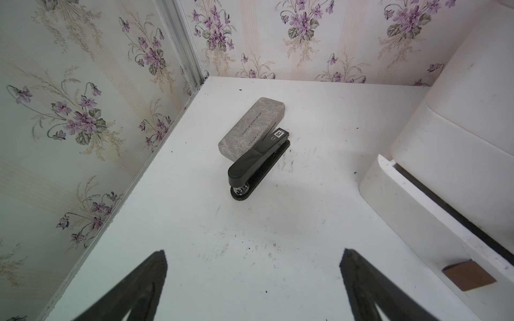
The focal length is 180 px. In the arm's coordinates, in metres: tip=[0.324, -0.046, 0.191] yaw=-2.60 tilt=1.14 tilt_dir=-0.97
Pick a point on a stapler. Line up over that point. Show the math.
Stapler: pixel (256, 164)
Going straight down, the gripper lands at: (273, 289)
Error right in the image ≈ -0.014 m
Error up in the image ≈ 0.154 m
Image right, in the arm's axes = (cos(yaw), sin(yaw)) = (cos(-2.60), sin(-2.60)) = (-0.857, -0.516)
Image up, in the arm's axes = (-sin(yaw), cos(yaw)) = (0.516, -0.857)
Move = error right × image right + error up × image up = -0.014 × (-0.857, -0.516) + 0.154 × (0.516, -0.857) = (0.091, -0.125) m
Target = tip + move = (0.324, -0.046) + (0.091, -0.125) = (0.415, -0.171) m
Length of the move = √(0.091² + (-0.125)²) = 0.155 m
Lined up already (within 0.02 m)? 0.155 ≥ 0.02, so no
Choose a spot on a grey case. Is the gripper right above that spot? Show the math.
Grey case: pixel (247, 125)
Going straight down, the gripper lands at: (273, 289)
Error right in the image ≈ -0.032 m
Error up in the image ≈ 0.257 m
Image right, in the arm's axes = (cos(yaw), sin(yaw)) = (cos(-2.60), sin(-2.60)) = (-0.857, -0.516)
Image up, in the arm's axes = (-sin(yaw), cos(yaw)) = (0.516, -0.857)
Move = error right × image right + error up × image up = -0.032 × (-0.857, -0.516) + 0.257 × (0.516, -0.857) = (0.160, -0.204) m
Target = tip + move = (0.324, -0.046) + (0.160, -0.204) = (0.484, -0.250) m
Length of the move = √(0.160² + (-0.204)²) = 0.259 m
Lined up (within 0.02 m)? 0.259 ≥ 0.02, so no
